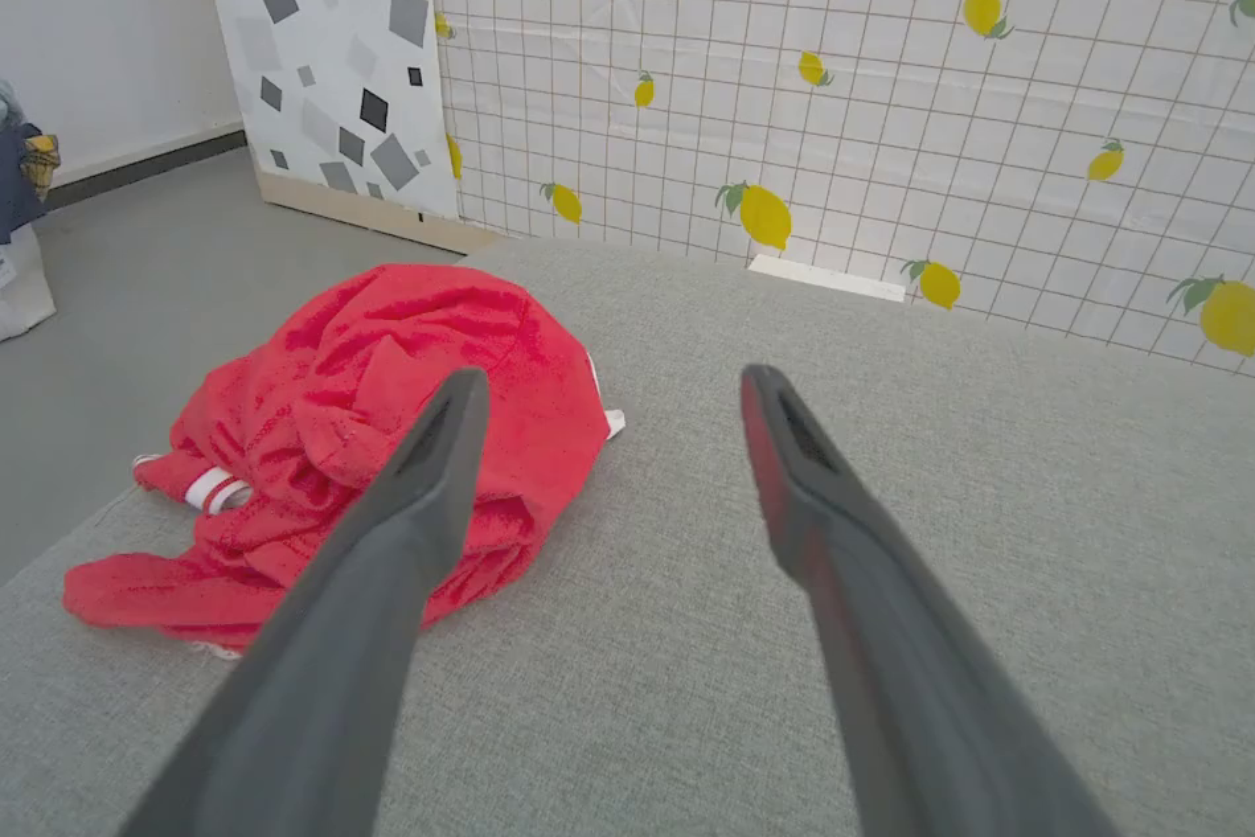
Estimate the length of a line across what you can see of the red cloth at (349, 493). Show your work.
Physical size ≈ 19.0 cm
Edge pixels: (229, 646), (514, 286)
Apparent size = √((514 - 229)² + (646 - 286)²) = 459 px
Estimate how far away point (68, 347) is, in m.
1.040
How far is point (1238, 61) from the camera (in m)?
0.649
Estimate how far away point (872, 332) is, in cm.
41.0
